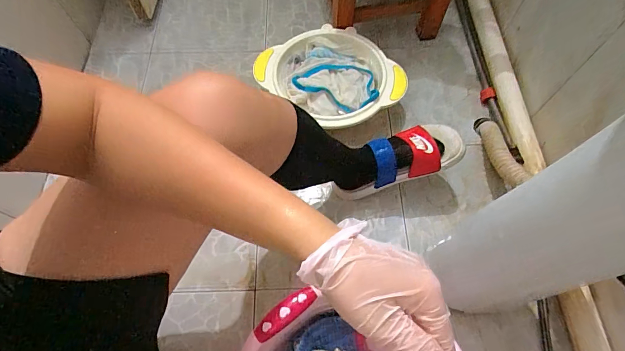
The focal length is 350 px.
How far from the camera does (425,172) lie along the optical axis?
0.665m

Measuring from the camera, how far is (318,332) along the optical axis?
54.7 centimetres

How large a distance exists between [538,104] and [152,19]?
1005 mm

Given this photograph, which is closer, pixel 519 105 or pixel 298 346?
pixel 298 346

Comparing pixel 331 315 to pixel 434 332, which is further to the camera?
pixel 331 315

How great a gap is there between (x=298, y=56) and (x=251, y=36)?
0.805 ft

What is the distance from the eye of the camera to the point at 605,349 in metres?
0.547

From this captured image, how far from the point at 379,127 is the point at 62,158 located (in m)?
0.668

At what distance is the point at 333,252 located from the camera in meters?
0.223

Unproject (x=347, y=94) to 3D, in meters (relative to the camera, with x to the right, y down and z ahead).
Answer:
(0.078, -0.177, 0.765)

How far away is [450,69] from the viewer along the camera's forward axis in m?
0.897

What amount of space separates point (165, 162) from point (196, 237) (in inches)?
5.92

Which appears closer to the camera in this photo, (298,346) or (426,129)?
(298,346)

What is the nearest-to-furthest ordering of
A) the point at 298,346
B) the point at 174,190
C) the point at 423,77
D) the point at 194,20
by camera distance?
the point at 174,190
the point at 298,346
the point at 423,77
the point at 194,20

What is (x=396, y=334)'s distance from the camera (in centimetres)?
21.8

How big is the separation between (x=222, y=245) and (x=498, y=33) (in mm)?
818

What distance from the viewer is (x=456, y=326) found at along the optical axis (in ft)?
2.034

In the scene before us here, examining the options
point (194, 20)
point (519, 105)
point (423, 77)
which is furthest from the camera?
point (194, 20)

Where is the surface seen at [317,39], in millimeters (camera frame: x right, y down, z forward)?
(11, -320, 823)

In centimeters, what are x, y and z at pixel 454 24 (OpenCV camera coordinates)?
(39.3, -42.0, 96.7)

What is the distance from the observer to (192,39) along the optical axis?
1.005m

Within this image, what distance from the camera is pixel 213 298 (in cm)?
65.9

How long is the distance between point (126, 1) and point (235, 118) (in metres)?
0.802
